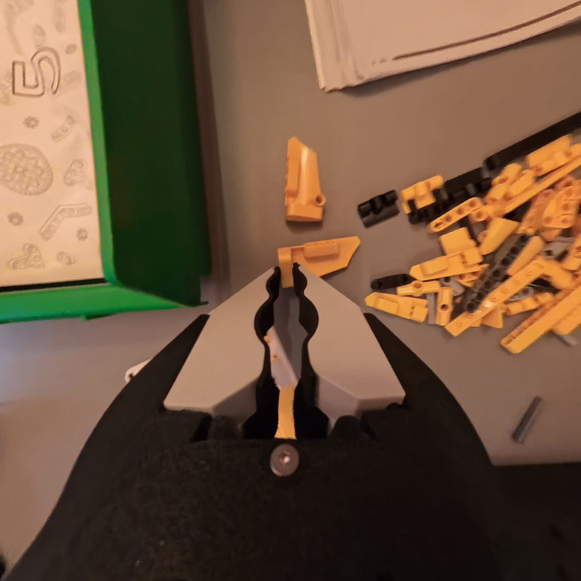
Query: Of the counter at column 251, row 110 and the spot at column 220, row 313, which lies nearer to the camera?
Result: The spot at column 220, row 313.
Query: Tell me the distance from the viewpoint to the spot at column 295, row 165. Answer in mm.
Result: Roughly 159 millimeters from the viewpoint.
Query: Distance of the counter at column 251, row 110 relative to the spot at column 295, row 165 (mm)?
Result: It's about 52 millimeters.
Query: Camera distance of the spot at column 417, row 178 (mm)?
Result: It's roughly 159 millimeters from the lens.
Query: Is the spot at column 251, row 420 located more distant from the camera compared to the spot at column 185, row 103?
Result: Yep
Query: Let me know the depth of the spot at column 400, row 387. Answer in mm.
Result: I'd estimate 68 millimeters.
